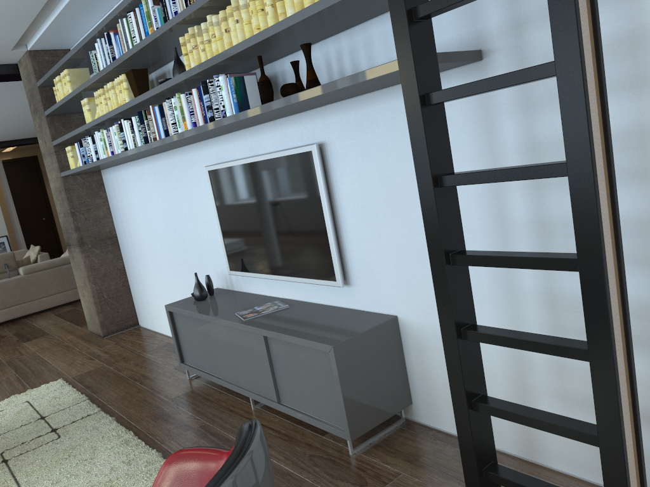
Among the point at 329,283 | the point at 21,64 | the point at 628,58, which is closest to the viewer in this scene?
the point at 628,58

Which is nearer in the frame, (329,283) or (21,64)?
(329,283)

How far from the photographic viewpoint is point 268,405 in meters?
3.34

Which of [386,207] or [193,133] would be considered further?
[193,133]

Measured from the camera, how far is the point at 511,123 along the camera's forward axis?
2171mm

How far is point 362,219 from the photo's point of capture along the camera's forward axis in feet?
9.74

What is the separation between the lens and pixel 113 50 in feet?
13.3

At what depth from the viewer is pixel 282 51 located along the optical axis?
9.65ft

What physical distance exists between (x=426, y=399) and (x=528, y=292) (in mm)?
929

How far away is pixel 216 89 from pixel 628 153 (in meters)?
2.11

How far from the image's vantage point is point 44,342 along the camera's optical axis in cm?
633

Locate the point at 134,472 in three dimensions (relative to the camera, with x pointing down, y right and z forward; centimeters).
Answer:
(123, -103, 303)

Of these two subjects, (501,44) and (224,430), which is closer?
(501,44)

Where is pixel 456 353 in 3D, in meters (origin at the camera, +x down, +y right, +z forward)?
(0.38, 0.46, 1.96)

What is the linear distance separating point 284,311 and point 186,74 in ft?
4.92

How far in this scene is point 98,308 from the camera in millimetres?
5957

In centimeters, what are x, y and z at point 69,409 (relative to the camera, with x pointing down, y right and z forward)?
(121, -186, 409)

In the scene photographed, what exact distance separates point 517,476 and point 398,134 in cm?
152

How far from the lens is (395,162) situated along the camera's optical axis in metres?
2.69

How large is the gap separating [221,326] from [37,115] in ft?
12.1

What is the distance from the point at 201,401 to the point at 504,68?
2.89 m

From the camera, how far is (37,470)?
3253mm

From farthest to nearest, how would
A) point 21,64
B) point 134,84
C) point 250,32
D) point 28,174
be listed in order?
point 28,174 → point 21,64 → point 134,84 → point 250,32
